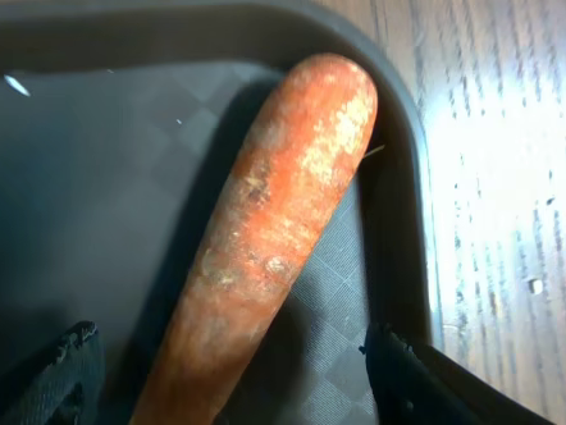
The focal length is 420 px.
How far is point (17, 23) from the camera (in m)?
0.102
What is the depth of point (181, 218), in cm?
11.5
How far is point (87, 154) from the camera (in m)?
0.115
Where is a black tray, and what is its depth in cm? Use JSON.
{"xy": [17, 205], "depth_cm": 11.4}
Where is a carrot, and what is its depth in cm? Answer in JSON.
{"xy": [310, 132], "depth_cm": 9.5}
